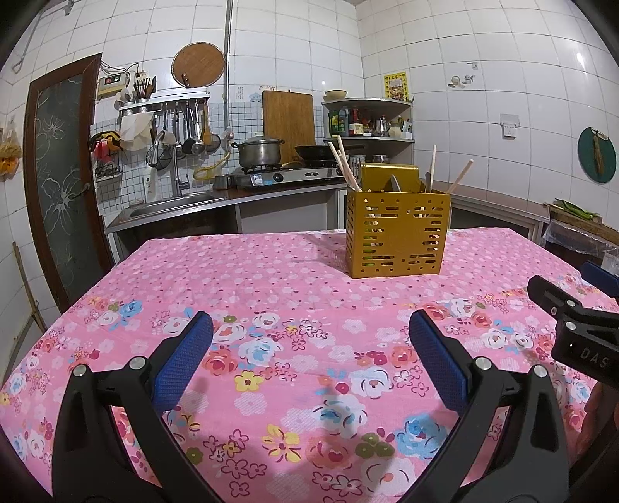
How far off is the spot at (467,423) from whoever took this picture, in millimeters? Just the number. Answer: 39
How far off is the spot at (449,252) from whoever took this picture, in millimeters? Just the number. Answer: 419
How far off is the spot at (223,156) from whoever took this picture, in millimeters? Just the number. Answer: 1434
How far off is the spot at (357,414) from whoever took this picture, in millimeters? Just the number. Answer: 148
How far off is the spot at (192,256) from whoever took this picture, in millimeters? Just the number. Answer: 428
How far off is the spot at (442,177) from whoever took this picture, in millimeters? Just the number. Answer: 1589
